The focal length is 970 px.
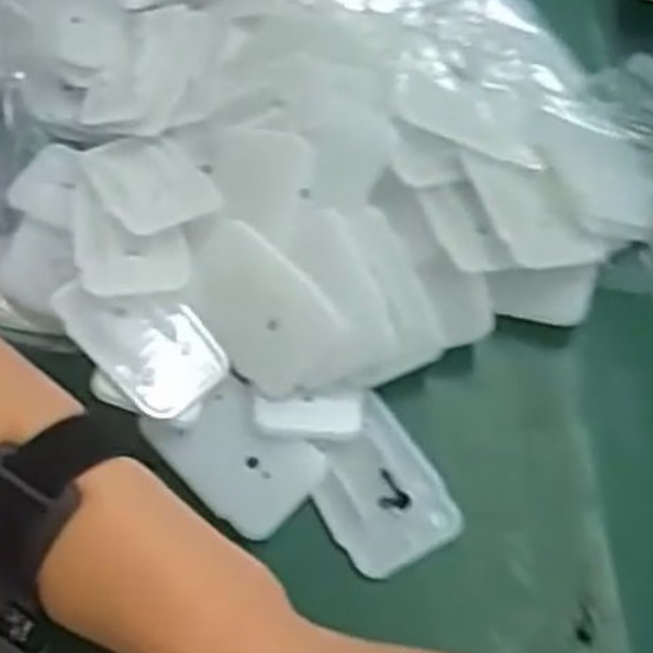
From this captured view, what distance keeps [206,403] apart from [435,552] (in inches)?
3.96

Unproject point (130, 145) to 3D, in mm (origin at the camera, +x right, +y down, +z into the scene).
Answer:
(-89, -82, 428)

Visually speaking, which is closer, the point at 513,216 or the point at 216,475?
the point at 216,475

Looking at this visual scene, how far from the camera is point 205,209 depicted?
0.400 metres

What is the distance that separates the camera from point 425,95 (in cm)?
41.0

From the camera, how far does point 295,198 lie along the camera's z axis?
1.341 ft

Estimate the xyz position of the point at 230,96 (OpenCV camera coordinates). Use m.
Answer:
(-0.043, -0.104, 0.428)

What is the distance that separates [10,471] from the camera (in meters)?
0.303

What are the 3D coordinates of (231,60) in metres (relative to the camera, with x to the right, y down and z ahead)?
(-0.044, -0.123, 0.438)

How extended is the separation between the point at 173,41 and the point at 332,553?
9.62 inches

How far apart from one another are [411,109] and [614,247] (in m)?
0.101

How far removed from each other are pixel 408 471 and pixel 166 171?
163mm

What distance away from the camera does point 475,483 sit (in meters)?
0.382

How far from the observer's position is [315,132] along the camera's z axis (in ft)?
1.348

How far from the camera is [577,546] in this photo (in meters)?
0.369

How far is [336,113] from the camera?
0.414m

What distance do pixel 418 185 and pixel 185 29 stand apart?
137mm

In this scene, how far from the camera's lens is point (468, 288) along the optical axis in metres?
0.400

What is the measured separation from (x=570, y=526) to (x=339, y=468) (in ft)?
0.282

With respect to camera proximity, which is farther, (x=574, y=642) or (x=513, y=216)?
(x=513, y=216)

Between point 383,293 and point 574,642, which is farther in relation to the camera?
point 383,293
